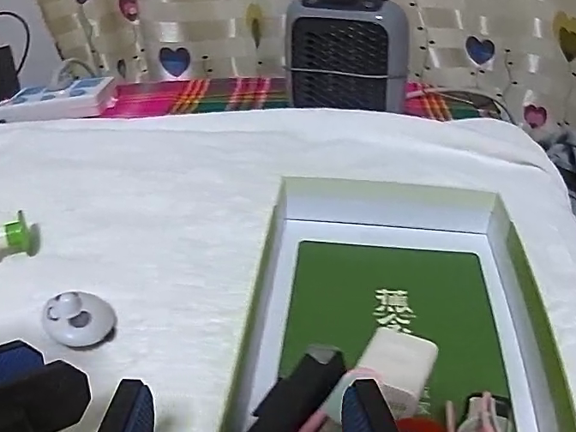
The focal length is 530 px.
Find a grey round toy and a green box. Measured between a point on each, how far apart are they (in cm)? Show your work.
Grey round toy: at (77, 319), depth ≈ 27.6 cm
Green box: at (567, 404), depth ≈ 18.7 cm
Offset in the image plane ≈ 22.9 cm
Depth offset = 27.6 − 18.7 = 8.9 cm
Total distance = √(offset in the image plane² + depth offset²) = √(22.9² + 8.9²) = 24.6 cm
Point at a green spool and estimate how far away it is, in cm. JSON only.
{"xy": [13, 236], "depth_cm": 35.0}
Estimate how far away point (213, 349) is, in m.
0.276
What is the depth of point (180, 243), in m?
0.353
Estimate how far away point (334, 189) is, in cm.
33.7
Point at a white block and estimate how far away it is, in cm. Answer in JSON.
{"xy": [401, 364], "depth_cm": 22.6}
